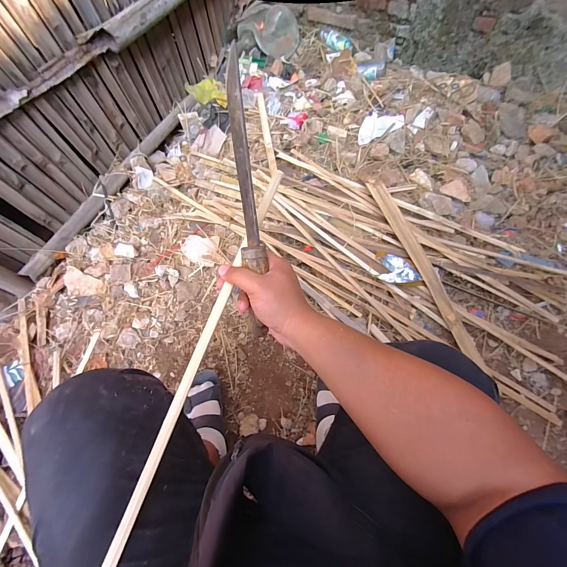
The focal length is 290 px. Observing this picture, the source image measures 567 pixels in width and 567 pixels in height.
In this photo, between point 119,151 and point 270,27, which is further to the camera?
point 270,27

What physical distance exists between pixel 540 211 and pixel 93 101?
1.37 meters

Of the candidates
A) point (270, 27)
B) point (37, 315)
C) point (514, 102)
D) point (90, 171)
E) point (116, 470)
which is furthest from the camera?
point (270, 27)

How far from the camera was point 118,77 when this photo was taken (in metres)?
0.87

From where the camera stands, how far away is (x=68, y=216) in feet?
2.86

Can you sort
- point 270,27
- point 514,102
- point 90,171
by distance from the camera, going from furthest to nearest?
1. point 270,27
2. point 514,102
3. point 90,171

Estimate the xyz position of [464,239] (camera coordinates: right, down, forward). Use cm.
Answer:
(54.3, -13.2, 86.7)

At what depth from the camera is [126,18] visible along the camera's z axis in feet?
2.58

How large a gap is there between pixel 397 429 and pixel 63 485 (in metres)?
0.34

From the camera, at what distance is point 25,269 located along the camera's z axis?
0.77 meters

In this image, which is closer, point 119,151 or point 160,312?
point 160,312

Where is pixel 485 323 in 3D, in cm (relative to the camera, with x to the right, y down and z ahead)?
(52.9, 10.5, 75.8)

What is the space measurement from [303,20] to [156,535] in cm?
169.0

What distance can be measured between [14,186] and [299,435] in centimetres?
94.4

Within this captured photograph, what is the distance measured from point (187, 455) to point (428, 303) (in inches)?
26.10

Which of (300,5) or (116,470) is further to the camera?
(300,5)

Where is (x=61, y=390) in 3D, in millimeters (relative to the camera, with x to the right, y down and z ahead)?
(-262, 127, 342)

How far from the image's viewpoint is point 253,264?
1.132ft

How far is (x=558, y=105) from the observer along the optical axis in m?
1.04

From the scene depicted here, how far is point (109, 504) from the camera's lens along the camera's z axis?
0.30 m

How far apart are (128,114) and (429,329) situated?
1134 mm

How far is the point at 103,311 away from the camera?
31.25 inches

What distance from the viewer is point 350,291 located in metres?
0.81
